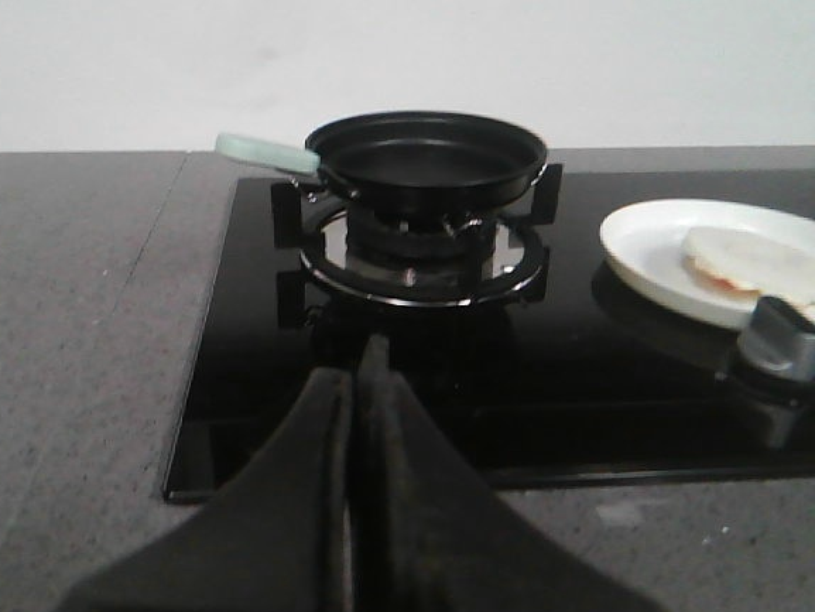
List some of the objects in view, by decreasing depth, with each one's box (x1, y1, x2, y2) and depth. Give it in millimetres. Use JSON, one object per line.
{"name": "black frying pan", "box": [216, 112, 547, 219], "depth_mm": 528}
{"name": "white plate", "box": [600, 199, 815, 329], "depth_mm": 514}
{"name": "flat round bread", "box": [682, 226, 815, 307], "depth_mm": 460}
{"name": "black gas stove", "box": [164, 165, 815, 503], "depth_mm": 419}

